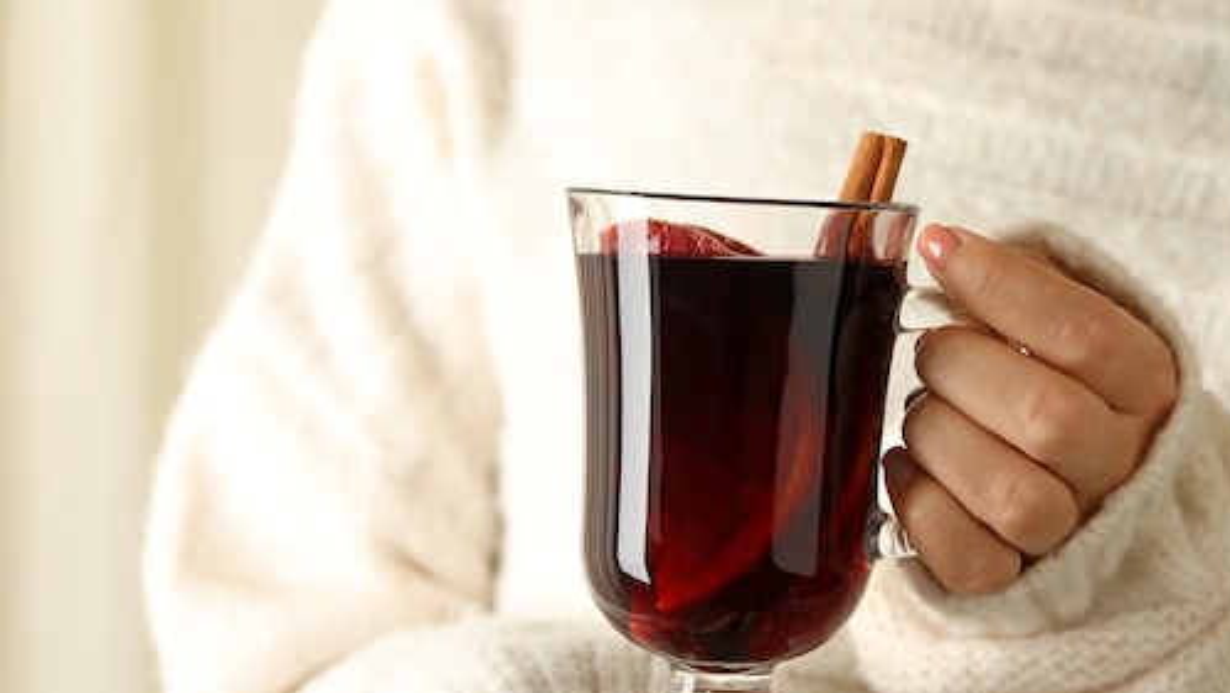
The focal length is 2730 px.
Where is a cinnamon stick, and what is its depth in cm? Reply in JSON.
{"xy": [868, 186], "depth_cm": 62.6}
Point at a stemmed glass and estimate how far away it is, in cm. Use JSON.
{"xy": [730, 472], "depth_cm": 60.3}
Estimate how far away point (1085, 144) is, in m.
0.778
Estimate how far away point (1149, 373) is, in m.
0.621
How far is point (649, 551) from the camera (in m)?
0.615
